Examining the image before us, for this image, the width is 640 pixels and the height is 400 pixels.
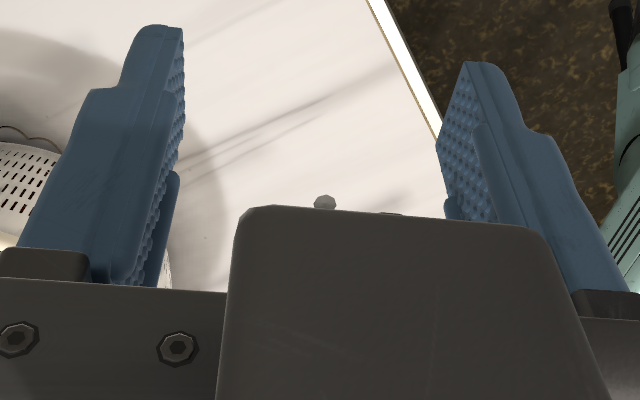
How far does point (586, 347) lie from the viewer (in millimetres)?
50

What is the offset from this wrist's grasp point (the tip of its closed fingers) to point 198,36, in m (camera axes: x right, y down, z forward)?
(-0.083, -0.083, 0.249)

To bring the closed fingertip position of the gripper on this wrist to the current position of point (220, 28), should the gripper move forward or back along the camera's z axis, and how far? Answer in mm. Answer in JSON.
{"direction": "forward", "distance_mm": 246}

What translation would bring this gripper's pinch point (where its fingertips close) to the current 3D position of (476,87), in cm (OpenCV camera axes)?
(3.7, 0.2, -1.5)

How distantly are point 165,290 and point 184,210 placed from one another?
43.8cm

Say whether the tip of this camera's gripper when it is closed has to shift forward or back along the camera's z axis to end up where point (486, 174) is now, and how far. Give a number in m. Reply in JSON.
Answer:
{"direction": "back", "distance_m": 0.035}

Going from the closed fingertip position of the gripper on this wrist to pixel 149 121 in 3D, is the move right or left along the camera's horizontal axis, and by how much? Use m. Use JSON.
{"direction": "left", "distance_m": 0.033}

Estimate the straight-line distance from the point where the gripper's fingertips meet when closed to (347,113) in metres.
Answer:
0.291

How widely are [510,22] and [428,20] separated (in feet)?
0.583

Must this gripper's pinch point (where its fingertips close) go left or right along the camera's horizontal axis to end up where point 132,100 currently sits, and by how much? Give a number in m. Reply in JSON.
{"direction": "left", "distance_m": 0.037}

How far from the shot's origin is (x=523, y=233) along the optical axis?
58mm

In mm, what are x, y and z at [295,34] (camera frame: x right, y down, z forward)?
(-17, -113, 404)

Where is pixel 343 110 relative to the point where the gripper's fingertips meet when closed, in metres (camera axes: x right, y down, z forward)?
(0.018, -0.038, 0.286)

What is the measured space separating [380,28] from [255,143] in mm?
130

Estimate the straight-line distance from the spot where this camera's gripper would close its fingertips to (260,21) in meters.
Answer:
0.262

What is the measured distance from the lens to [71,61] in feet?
1.364

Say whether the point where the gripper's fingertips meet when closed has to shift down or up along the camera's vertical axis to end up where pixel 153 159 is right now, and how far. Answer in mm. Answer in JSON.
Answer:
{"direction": "down", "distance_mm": 21}

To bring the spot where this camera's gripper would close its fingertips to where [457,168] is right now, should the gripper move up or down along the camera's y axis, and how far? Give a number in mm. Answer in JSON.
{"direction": "down", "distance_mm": 21}

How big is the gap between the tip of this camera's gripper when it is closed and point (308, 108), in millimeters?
288

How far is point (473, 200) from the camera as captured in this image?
0.135m
